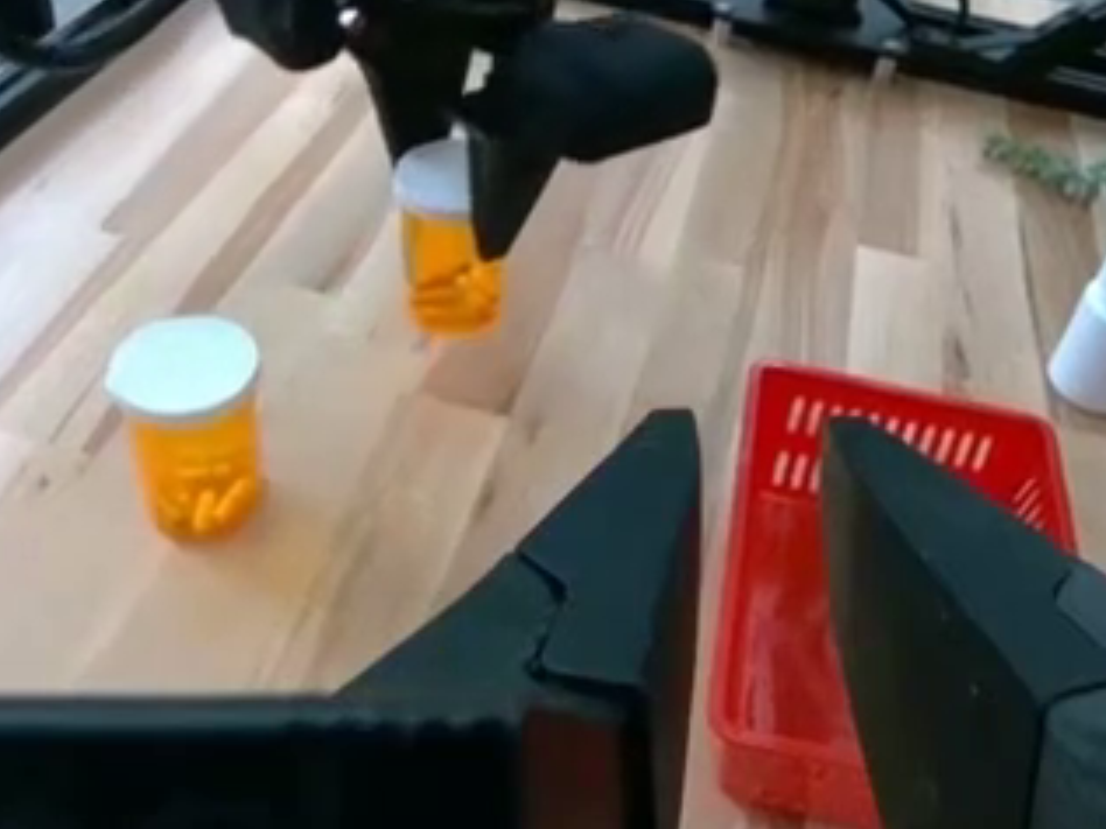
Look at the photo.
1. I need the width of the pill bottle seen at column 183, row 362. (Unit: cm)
About 3.7 centimeters, judging by the image.
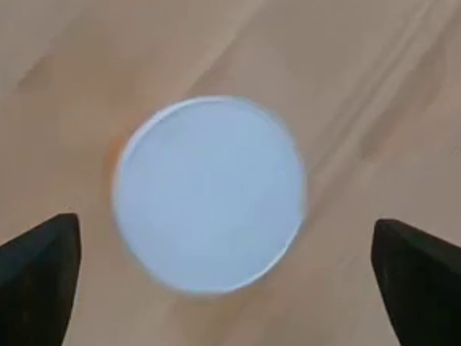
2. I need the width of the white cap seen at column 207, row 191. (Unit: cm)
About 4.5 centimeters, judging by the image.
